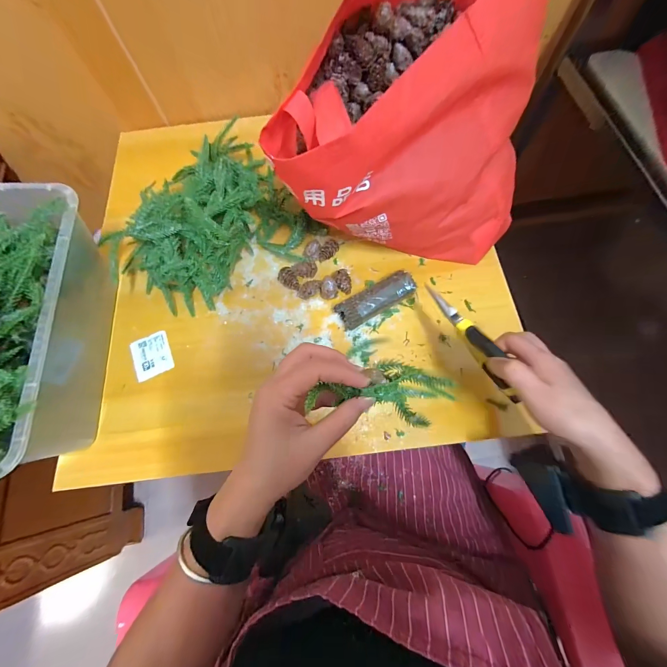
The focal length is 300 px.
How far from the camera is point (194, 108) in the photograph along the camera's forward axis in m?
0.55

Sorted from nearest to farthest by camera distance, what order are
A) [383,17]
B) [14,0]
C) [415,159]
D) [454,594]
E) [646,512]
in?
[454,594]
[646,512]
[415,159]
[383,17]
[14,0]

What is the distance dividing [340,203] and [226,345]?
234mm

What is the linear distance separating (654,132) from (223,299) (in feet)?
2.27

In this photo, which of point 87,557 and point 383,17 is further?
point 87,557

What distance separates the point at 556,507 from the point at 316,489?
26.9cm

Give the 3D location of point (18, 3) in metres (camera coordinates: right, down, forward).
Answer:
(-0.424, -0.444, 0.406)

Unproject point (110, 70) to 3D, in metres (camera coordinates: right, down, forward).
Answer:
(-0.359, -0.423, 0.487)

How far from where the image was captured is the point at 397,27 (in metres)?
0.38

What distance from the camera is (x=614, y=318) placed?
20.23 inches

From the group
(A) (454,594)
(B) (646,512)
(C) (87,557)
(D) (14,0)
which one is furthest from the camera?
(C) (87,557)

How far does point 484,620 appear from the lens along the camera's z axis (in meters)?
0.19

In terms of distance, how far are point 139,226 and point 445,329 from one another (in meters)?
0.42

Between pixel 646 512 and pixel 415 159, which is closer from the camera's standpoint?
pixel 646 512

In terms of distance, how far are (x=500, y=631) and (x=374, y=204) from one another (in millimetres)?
372

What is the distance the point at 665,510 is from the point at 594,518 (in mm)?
50

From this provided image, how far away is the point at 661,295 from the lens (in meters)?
0.43

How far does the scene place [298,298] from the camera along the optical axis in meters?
0.42

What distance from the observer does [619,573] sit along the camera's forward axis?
0.26 metres

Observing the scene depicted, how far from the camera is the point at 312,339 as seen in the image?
403mm

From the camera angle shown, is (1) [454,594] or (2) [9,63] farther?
(2) [9,63]

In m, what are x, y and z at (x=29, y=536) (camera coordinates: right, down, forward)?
(-0.532, 0.354, 0.527)

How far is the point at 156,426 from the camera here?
375 millimetres
